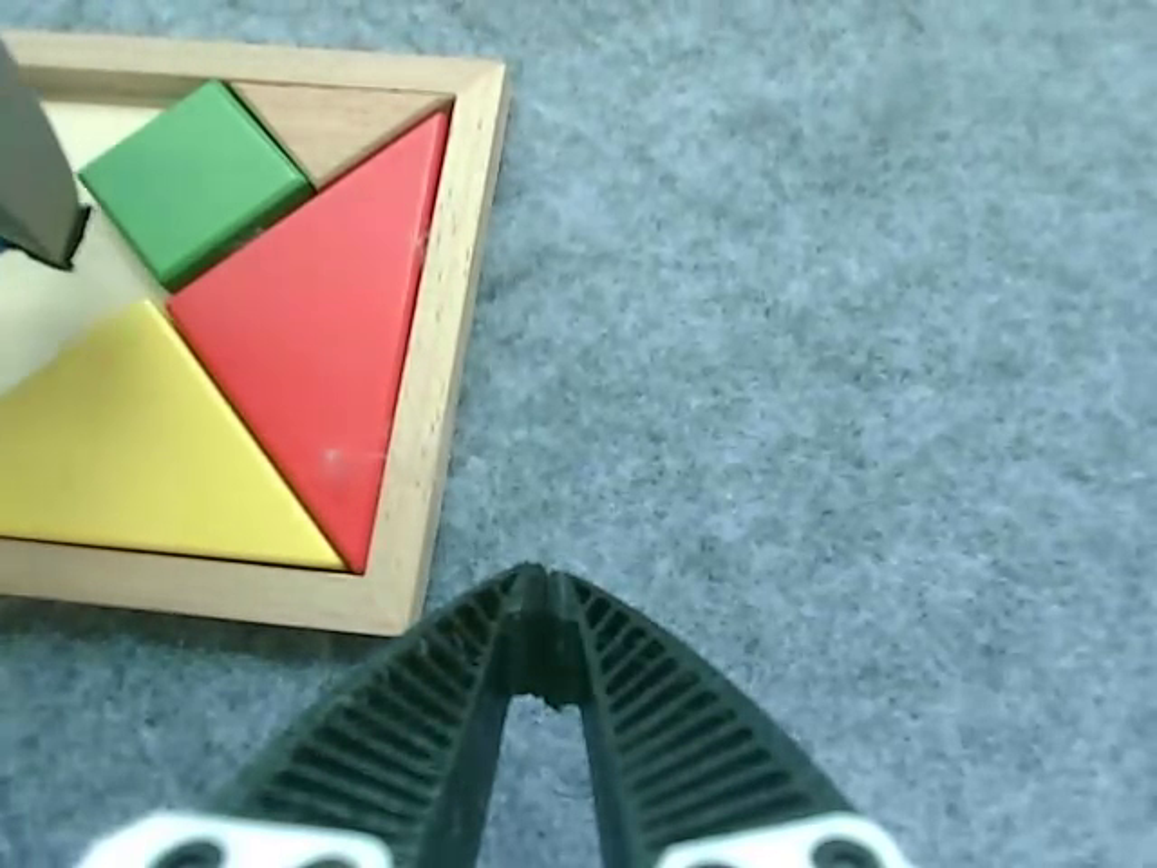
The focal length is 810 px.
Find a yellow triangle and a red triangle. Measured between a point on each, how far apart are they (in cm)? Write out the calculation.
Yellow triangle: pixel (127, 452), depth ≈ 14.9 cm
Red triangle: pixel (295, 324), depth ≈ 15.5 cm
Gap in the image plane ≈ 3.7 cm
Depth gap = 15.5 - 14.9 = 0.6 cm
Distance = √(gap in the image plane² + depth gap²) = √(3.7² + 0.6²) = 3.7 cm
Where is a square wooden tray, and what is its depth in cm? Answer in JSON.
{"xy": [105, 71], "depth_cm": 17.5}
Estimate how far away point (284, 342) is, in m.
0.15
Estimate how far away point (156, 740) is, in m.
0.14
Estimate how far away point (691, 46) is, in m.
0.18
